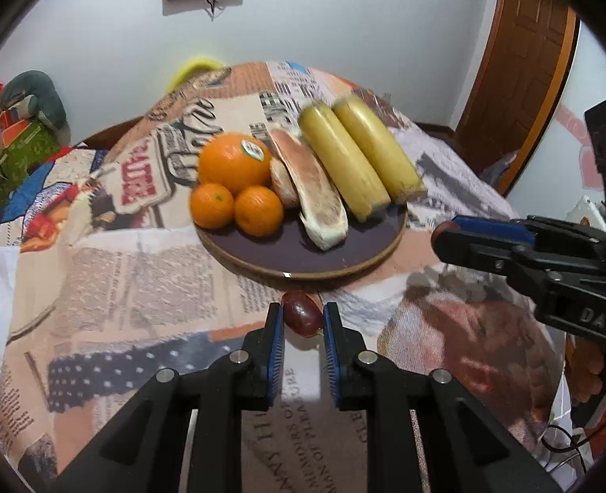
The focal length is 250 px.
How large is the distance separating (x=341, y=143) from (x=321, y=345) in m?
0.150

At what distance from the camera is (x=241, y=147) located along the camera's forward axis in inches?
6.79

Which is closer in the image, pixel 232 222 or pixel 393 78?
pixel 232 222

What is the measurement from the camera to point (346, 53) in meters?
1.152

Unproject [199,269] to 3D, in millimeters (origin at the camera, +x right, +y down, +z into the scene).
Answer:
(-74, 17, 164)

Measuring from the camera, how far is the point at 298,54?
1.100m

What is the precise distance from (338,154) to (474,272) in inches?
6.19

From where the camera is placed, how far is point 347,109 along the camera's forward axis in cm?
19.0

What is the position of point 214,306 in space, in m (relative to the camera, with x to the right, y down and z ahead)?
(-0.057, 0.038, 0.147)

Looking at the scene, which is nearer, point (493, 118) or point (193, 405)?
point (193, 405)

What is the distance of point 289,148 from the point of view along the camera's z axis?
7.46 inches

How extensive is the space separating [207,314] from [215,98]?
1.366 feet

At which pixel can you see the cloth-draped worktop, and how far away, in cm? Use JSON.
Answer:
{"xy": [153, 270], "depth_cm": 15.6}

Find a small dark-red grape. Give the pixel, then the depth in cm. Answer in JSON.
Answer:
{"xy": [303, 318], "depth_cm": 11.6}

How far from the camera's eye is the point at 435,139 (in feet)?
1.263

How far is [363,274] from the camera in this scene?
173 mm

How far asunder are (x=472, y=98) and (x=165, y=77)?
2.297 m

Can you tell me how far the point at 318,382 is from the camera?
0.122m

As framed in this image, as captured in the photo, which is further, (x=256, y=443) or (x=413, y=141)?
(x=413, y=141)
